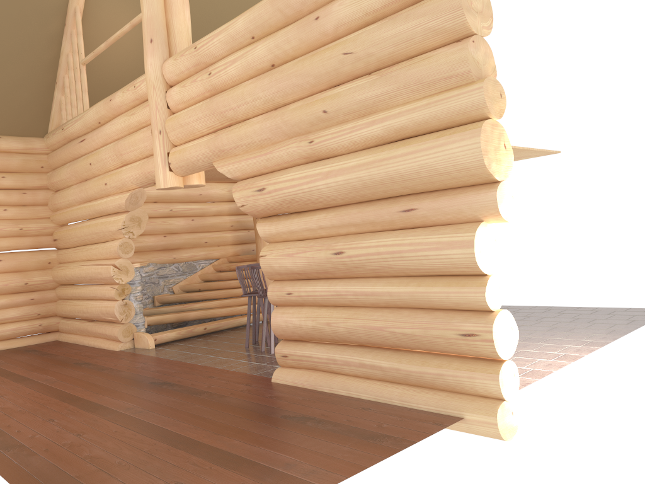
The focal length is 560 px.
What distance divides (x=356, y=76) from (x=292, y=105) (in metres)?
0.91

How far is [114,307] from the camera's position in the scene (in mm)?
9832

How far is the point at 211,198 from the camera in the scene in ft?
41.8

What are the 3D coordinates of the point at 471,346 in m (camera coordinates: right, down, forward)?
(1.25, 0.88, 4.68)

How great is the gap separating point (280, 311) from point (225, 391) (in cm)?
110

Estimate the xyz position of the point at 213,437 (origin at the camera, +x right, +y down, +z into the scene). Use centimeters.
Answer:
(-94, 167, 479)

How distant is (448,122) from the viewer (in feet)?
15.8

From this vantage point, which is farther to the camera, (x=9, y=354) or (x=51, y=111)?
(x=51, y=111)

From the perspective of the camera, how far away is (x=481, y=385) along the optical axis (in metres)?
4.65

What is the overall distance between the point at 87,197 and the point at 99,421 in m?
6.09

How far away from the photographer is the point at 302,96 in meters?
6.22

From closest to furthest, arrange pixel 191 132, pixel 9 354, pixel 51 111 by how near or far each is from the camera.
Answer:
pixel 191 132 < pixel 9 354 < pixel 51 111

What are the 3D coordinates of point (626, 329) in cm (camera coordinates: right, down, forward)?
(421, 121, 773)

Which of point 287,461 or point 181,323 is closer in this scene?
point 287,461

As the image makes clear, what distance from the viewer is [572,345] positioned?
7.03 meters

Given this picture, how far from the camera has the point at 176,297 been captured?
11.7 m

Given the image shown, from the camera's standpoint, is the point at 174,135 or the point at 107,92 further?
the point at 107,92

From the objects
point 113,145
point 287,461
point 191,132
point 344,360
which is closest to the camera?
point 287,461

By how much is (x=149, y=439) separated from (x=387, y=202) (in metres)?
3.05

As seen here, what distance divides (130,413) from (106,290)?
4868 mm

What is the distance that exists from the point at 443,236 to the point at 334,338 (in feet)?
5.76

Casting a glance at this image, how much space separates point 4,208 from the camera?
1153 centimetres

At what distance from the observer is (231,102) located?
6963 millimetres
